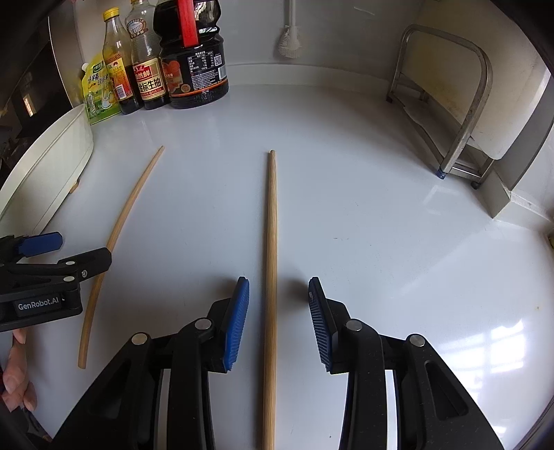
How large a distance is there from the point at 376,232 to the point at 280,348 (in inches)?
4.23

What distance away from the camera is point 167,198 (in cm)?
16.8

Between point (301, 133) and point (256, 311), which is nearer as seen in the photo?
point (256, 311)

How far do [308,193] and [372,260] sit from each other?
7.3cm

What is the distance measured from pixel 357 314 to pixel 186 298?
108mm

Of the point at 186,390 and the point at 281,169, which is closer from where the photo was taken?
the point at 186,390

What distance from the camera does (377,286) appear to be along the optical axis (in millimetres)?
129

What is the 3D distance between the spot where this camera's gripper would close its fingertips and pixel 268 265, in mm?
20

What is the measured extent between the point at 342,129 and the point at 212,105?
19.4cm

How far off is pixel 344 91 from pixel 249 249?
33.8 cm

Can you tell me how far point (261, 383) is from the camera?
0.099 metres

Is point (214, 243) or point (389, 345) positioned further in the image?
point (214, 243)

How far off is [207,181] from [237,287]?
0.109m

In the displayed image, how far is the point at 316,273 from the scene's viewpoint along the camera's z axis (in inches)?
5.28

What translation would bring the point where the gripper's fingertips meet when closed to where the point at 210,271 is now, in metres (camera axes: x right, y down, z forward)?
(-0.045, -0.013, 0.005)

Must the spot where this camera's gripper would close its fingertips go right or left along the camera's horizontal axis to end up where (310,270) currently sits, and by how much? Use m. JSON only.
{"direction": "right", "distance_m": 0.020}

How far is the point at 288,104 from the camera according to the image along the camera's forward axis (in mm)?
260

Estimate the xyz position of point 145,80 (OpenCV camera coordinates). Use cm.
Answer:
(-22.2, -25.9, 23.1)

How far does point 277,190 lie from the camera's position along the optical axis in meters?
0.171

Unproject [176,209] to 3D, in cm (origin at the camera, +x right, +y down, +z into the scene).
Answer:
(-8.5, -2.2, 16.1)

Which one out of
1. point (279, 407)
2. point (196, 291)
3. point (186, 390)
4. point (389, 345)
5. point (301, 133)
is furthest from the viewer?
point (301, 133)

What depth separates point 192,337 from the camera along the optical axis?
6.8 cm

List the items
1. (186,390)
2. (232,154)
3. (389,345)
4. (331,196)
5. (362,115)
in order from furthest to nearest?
(362,115), (232,154), (331,196), (389,345), (186,390)

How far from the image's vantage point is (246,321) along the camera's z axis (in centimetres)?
11.8

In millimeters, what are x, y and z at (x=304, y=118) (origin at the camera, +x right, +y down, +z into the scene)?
(33, -148, 238)

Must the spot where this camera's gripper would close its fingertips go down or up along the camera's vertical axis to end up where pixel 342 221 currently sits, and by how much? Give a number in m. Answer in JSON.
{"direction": "up", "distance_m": 0.048}

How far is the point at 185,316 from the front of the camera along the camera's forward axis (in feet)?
0.387
